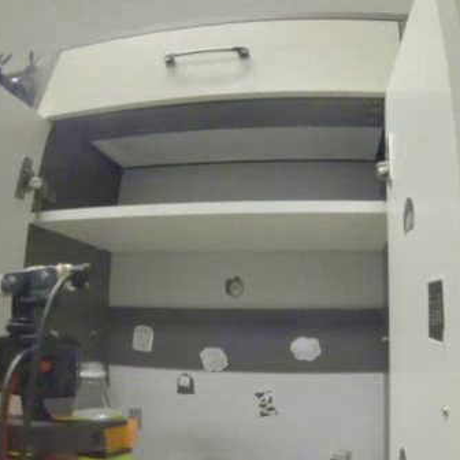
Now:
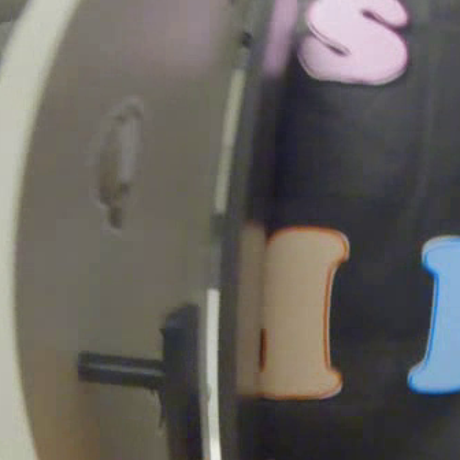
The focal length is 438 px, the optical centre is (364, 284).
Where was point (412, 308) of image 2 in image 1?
out of view
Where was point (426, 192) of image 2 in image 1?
out of view
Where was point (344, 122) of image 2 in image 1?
hidden
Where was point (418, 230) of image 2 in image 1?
out of view
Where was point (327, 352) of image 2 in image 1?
hidden
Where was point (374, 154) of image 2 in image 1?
out of view
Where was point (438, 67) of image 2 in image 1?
out of view
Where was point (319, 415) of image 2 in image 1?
out of view
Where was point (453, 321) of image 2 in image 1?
out of view
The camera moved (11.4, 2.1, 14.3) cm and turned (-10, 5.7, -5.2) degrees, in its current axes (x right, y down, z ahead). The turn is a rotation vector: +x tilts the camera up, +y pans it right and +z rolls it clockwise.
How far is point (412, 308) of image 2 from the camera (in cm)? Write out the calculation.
Same point in image 1: out of view, so can't triangulate
Estimated depth ~ 72.1 cm
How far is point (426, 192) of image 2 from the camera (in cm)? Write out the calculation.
Same point in image 1: out of view, so can't triangulate
Estimated depth ~ 70.1 cm
